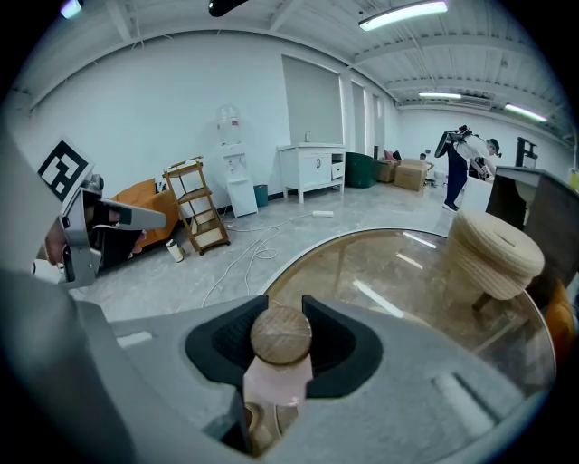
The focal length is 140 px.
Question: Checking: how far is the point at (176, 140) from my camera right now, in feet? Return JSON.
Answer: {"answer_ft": 3.8}

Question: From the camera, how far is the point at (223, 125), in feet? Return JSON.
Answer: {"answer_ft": 3.8}

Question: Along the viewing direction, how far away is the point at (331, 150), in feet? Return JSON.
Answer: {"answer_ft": 5.7}

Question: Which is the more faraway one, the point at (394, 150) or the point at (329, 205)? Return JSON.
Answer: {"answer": "point at (394, 150)"}

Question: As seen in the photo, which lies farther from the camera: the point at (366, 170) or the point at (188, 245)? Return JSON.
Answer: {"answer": "point at (366, 170)"}

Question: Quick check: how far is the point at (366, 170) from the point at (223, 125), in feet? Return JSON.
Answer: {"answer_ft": 7.5}

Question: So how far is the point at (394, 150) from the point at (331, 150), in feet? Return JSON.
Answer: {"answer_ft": 11.1}

